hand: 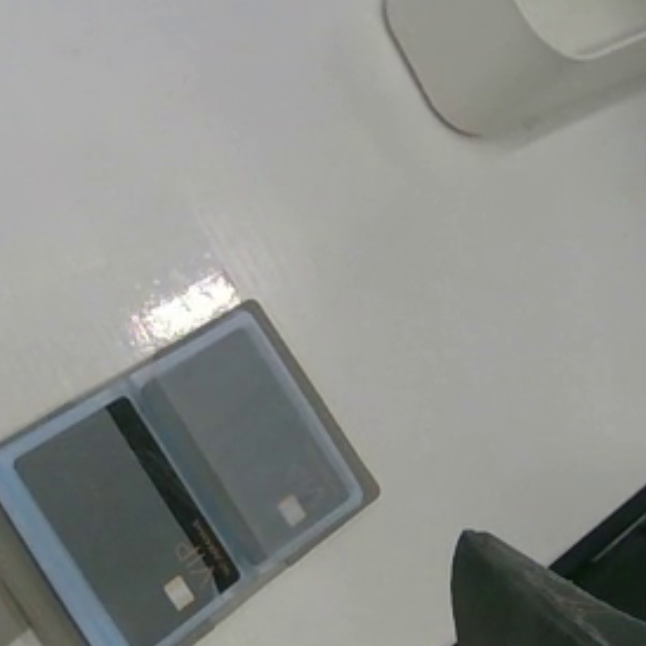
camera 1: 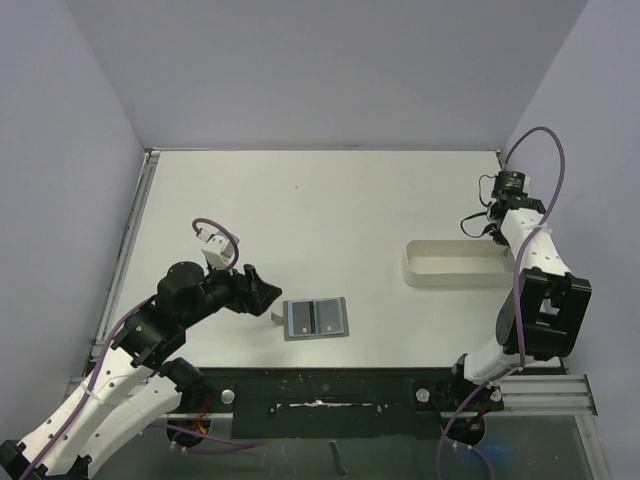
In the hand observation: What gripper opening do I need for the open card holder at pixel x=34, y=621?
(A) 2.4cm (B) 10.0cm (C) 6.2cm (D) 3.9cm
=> B
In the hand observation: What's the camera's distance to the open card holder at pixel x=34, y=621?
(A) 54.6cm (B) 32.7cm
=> B
